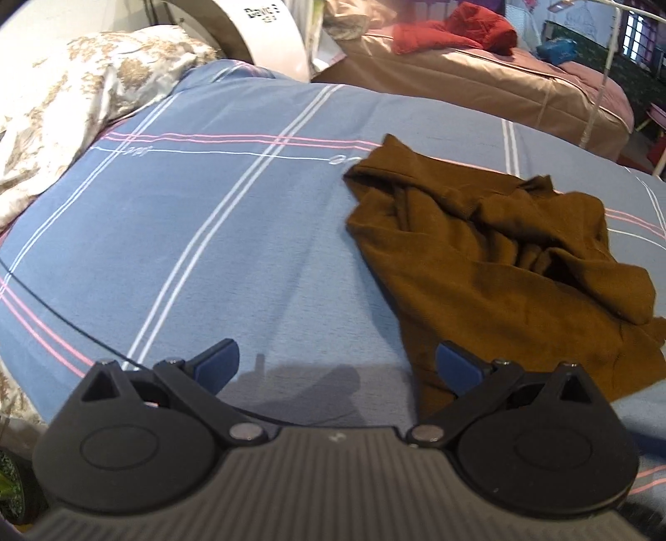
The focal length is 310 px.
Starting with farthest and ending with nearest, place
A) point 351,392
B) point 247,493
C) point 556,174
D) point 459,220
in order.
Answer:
point 556,174 → point 459,220 → point 351,392 → point 247,493

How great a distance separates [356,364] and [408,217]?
0.458 ft

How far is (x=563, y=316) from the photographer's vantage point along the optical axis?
0.20 metres

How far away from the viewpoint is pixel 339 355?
20.8 cm

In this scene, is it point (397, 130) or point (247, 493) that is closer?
point (247, 493)

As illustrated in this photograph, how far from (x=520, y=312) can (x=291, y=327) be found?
178mm

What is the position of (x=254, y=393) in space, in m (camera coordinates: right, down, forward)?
(-0.053, 0.086, 0.191)

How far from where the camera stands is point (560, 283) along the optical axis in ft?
0.70

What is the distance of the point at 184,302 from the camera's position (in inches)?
9.24

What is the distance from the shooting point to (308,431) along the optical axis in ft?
0.20

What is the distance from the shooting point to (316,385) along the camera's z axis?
0.20 m

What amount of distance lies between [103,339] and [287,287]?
0.17 meters

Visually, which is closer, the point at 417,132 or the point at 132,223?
the point at 132,223

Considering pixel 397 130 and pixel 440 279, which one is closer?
pixel 440 279

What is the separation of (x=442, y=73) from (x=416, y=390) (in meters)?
1.04

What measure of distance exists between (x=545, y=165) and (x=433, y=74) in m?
0.74

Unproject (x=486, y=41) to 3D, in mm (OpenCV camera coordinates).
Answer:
(543, -794, 777)

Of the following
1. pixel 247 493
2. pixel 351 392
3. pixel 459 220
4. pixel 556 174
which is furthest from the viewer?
pixel 556 174

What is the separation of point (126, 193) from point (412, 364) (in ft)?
1.27

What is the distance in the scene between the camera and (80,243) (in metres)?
0.28

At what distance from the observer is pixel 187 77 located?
50.8 cm

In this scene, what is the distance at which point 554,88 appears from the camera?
715mm

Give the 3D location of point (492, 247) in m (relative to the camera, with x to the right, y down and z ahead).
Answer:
(0.141, -0.016, 0.249)
